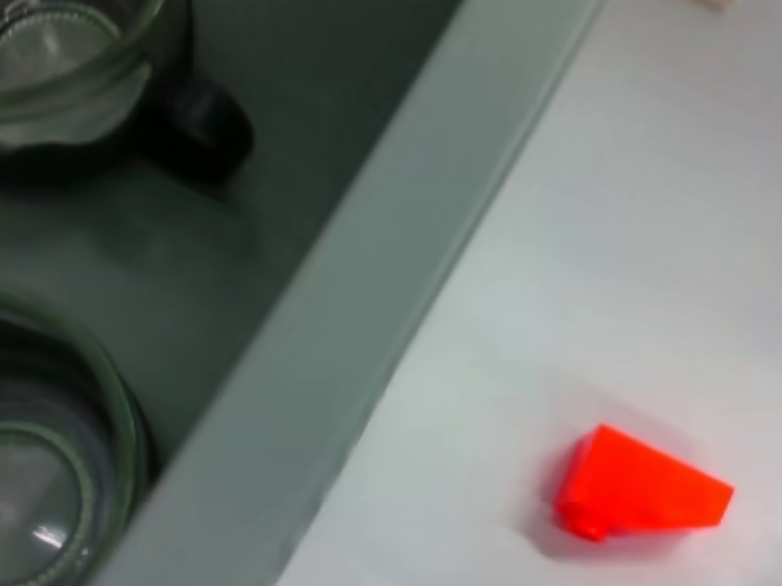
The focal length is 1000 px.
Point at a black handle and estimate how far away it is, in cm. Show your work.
Location: (193, 129)
Edge pixels: (147, 104), (247, 154)
Size in the image = sqrt((247 - 147)^2 + (154 - 104)^2) = 112 px
Actual size: about 2.5 cm
Depth = focal length * actual size / size in the image = 1000 * 2.5 / 112 = 22.3 cm
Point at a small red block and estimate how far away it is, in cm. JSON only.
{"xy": [622, 486], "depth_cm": 22.0}
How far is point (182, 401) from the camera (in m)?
0.238
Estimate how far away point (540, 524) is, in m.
0.232
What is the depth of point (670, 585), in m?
0.229
